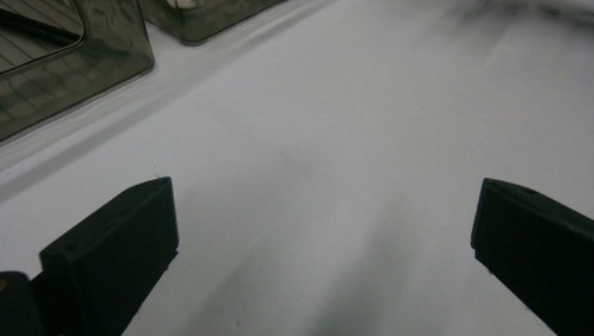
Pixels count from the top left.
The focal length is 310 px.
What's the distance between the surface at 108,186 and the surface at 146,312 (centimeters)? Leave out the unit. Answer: 6.2
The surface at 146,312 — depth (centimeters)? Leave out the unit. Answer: 11.0
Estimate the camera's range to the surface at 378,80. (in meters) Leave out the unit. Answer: 0.216
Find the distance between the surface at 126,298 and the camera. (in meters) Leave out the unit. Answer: 0.066
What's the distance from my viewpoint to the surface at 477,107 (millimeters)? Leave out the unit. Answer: 211
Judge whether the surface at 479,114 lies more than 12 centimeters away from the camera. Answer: yes
